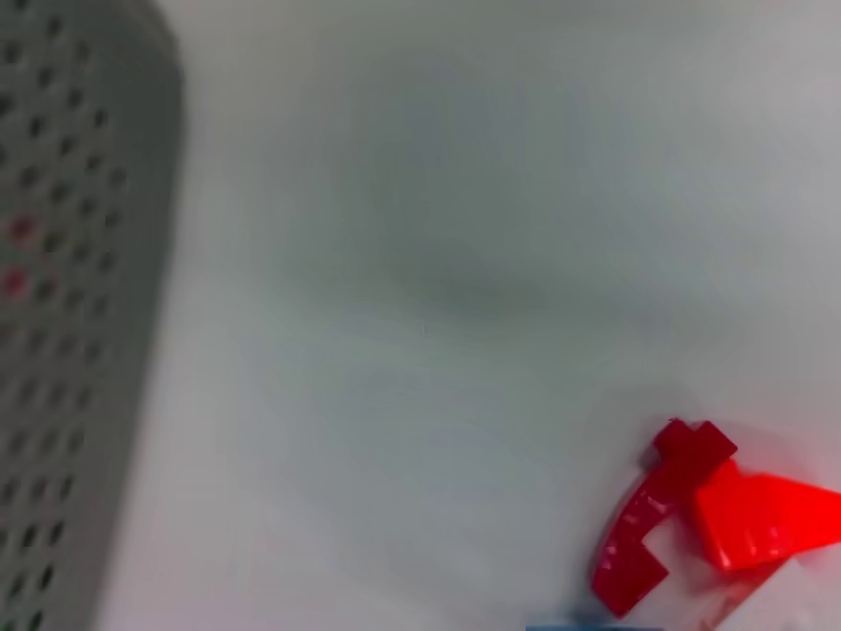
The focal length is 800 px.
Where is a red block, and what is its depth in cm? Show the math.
Position in the image: (628, 571)
Endpoints: (606, 605), (707, 422)
Apparent size = √((707 − 606)² + (605 − 422)²) = 209 px
Real size ≈ 4.8 cm
Depth = focal length × real size / apparent size = 800 × 4.8 / 209 = 18.4 cm
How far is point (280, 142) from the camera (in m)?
0.221
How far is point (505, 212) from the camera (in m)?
0.209
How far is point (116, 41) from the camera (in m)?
0.176
